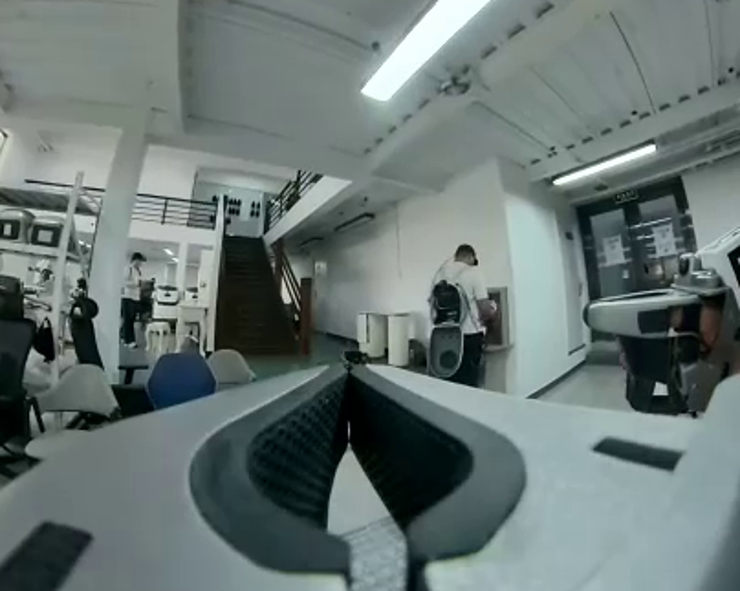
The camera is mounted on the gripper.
The distance between the lens and the point at (559, 346) is 11 feet.
The estimated depth of the point at (193, 308) from the camera is 12 feet.
The actual distance between the point at (193, 308) and the point at (275, 125) is close to 9 feet.
The point at (519, 286) sits 9 feet from the camera.
Taking the point at (555, 132) as the reference, the point at (550, 174) is farther away by 2 feet.
The camera sees the point at (497, 37) at a depth of 4 feet.
